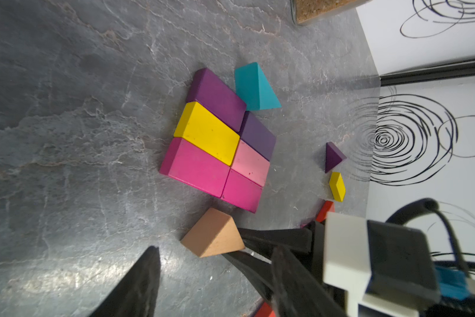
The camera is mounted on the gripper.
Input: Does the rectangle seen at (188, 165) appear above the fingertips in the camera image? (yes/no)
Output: Yes.
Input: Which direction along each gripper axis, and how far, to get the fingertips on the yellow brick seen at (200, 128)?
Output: Estimate: 1.2 centimetres to the left, 2.5 centimetres up and 8.5 centimetres forward.
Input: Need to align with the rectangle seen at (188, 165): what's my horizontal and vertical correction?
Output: I'd say 2.1 centimetres to the left and 0.3 centimetres up.
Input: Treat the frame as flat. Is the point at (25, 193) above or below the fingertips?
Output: The point at (25, 193) appears above the fingertips in the frame.
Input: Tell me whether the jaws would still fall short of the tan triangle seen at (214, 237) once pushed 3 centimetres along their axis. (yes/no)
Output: Yes.
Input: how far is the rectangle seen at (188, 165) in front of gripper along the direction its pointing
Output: 6.8 centimetres more.
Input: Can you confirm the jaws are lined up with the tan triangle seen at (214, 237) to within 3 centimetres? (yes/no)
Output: No.
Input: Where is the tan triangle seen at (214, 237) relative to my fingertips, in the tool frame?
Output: In the gripper frame, the offset from the fingertips to the tan triangle seen at (214, 237) is 0.1 centimetres to the left, 4.7 centimetres down and 4.7 centimetres forward.
